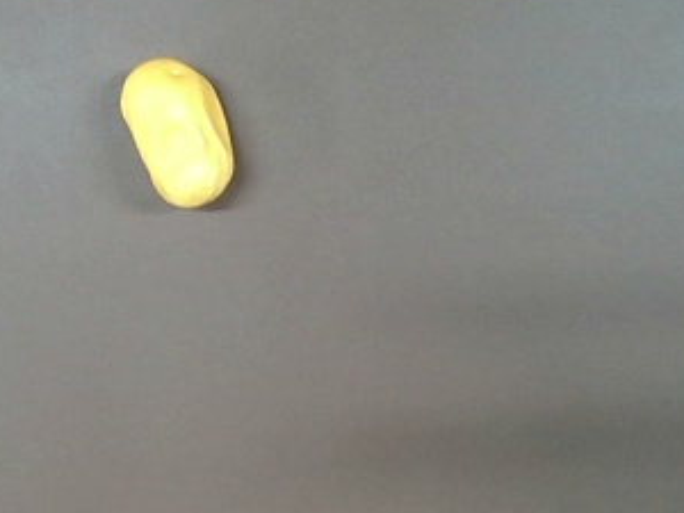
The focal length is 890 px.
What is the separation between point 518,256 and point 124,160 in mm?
265

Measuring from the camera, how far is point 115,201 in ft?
1.90

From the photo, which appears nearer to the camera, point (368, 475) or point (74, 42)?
point (74, 42)

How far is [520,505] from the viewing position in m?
0.62

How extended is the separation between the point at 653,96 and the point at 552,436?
225mm

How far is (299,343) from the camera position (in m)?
0.60

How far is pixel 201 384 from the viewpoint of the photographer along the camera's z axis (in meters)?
0.59

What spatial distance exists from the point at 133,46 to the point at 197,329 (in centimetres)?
18.7

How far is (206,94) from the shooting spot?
533mm

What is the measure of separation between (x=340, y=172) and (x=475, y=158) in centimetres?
8.6

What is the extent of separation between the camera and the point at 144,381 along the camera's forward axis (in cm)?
58.9

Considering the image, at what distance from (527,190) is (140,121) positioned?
25.1 cm

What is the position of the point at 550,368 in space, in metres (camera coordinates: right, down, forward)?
(0.137, 0.076, 0.610)

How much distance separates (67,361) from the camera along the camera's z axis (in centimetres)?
58.5

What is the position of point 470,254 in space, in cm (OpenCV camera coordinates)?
(8.2, 0.0, 60.0)

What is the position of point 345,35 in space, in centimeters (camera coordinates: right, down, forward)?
(0.0, -13.7, 58.2)

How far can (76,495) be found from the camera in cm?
59.2

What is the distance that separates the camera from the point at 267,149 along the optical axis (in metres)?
0.58

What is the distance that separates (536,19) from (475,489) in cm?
30.6

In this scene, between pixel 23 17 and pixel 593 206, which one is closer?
pixel 23 17
